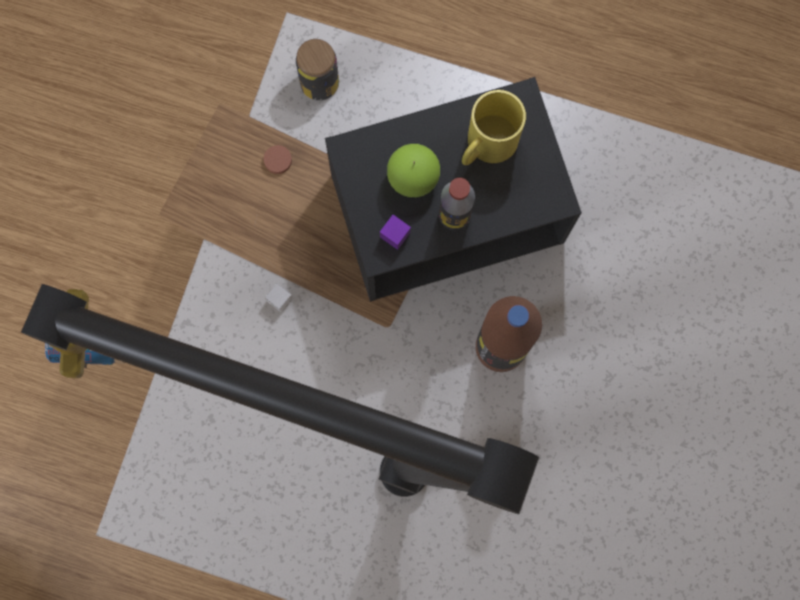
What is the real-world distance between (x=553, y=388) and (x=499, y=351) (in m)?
0.239

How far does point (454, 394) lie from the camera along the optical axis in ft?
7.089

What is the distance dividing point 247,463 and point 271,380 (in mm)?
630

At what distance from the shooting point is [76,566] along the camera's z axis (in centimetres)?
290.9

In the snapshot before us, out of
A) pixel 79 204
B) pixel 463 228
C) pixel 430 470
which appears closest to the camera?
pixel 430 470

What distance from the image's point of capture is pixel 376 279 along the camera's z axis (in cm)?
218.4

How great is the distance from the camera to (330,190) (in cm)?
222.4

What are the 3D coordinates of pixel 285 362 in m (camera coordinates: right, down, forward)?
(-0.195, 0.107, 2.170)

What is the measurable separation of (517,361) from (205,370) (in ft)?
2.150

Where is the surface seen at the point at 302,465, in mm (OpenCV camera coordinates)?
(-164, 278, 2137)

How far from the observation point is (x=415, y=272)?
2187mm

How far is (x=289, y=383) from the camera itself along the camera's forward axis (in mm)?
1539

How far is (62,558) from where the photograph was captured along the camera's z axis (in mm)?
2912

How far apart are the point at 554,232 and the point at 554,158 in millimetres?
214

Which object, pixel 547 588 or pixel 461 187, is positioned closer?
pixel 461 187

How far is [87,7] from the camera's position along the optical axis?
315.9 centimetres

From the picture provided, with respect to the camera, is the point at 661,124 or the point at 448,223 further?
the point at 661,124
